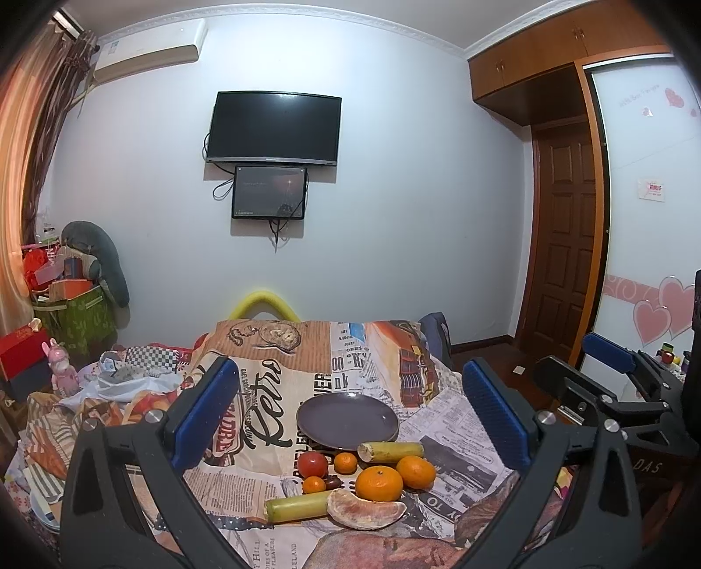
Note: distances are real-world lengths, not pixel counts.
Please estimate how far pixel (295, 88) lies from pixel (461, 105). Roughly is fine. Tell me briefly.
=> It comes to 1.2 m.
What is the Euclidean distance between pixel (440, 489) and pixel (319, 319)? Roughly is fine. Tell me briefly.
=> It comes to 1.4 m.
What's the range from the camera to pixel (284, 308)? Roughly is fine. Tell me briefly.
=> I'd say 1.5 m.
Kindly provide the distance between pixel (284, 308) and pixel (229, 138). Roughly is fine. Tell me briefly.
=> Roughly 1.0 m.
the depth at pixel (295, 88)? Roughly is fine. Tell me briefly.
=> It's about 1.3 m away.
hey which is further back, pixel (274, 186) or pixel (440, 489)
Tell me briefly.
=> Pixel (274, 186) is more distant.
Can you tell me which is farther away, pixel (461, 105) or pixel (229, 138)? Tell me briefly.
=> Pixel (461, 105) is deeper.
